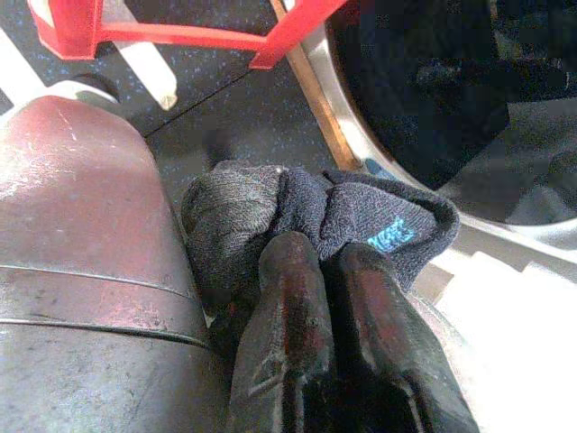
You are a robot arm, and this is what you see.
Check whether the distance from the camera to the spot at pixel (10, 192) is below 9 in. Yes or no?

yes

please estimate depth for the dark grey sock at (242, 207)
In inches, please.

4.2 in

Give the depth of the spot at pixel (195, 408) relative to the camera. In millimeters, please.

73 mm

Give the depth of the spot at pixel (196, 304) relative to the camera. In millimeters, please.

101 mm

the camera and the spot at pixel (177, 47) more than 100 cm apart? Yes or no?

no

